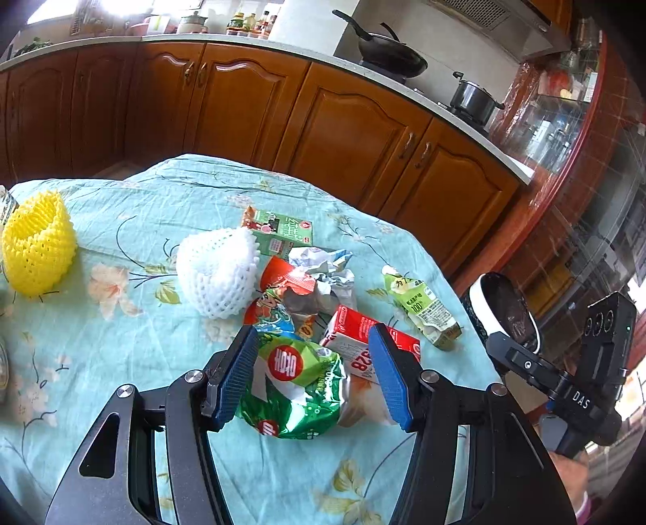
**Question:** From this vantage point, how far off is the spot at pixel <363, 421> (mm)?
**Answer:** approx. 177 millimetres

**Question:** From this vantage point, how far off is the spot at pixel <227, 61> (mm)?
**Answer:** approx. 671 millimetres

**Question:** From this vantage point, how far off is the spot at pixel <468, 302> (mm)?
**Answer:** approx. 380 millimetres

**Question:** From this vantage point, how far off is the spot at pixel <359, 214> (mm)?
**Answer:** approx. 535 millimetres

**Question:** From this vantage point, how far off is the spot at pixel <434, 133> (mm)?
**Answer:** approx. 695 millimetres

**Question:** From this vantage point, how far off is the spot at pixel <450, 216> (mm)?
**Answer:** approx. 864 millimetres

